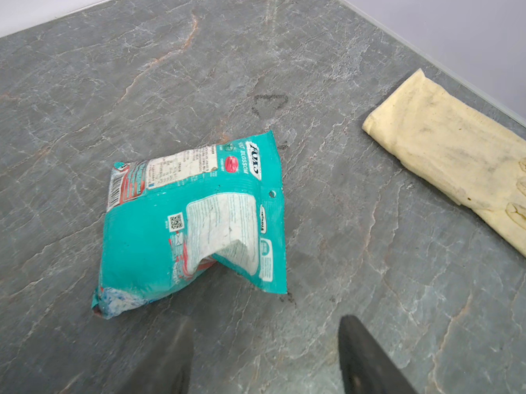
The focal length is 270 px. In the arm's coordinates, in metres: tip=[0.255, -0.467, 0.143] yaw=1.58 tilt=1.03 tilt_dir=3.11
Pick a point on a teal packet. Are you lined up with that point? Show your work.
Teal packet: at (194, 220)
Spot straight below the gripper: (249, 350)
Offset right in the picture ≈ -0.044 m
Offset up in the picture ≈ 0.077 m
Picture right, in the arm's axes = (cos(yaw), sin(yaw)) = (cos(1.58), sin(1.58)) = (-0.009, 1.000)
Picture up, in the arm's axes = (-sin(yaw), cos(yaw)) = (-1.000, -0.009)
Move = offset right × picture right + offset up × picture up = -0.044 × (-0.009, 1.000) + 0.077 × (-1.000, -0.009) = (-0.077, -0.045) m
Goal = tip + move = (0.255, -0.467) + (-0.077, -0.045) = (0.178, -0.512) m
Distance to move = √((-0.077)² + (-0.045)²) = 0.089 m
Lined up (within 0.02 m)? 0.089 ≥ 0.02, so no
